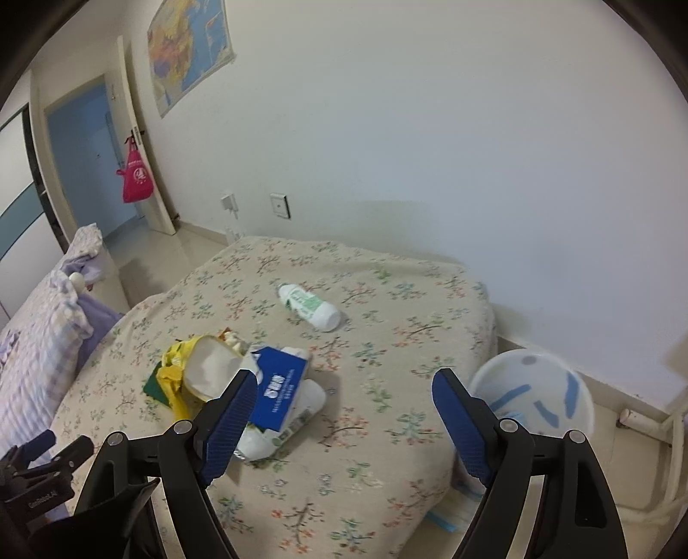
- Is the spot at pixel [538, 177] farther from the camera than the spot at pixel [269, 110], or is it the other way around?
- The spot at pixel [269, 110].
- How much farther off is the spot at pixel [379, 145] than the spot at pixel [507, 182] (inches)?
- 5.0 in.
- camera to the spot at pixel [167, 235] distance pls
[inches]
- 72.9 in.
- From where this photo was taken, how far away is the spot at pixel [354, 249] (inches)?
- 20.5 in.
- How far is the spot at pixel [559, 214] from me, looking through this camera (inches)?
- 13.4 in.
- Judging from the image, how far is the spot at pixel [507, 182] from the spot at pixel [559, 214] (inches)?
- 4.5 in.
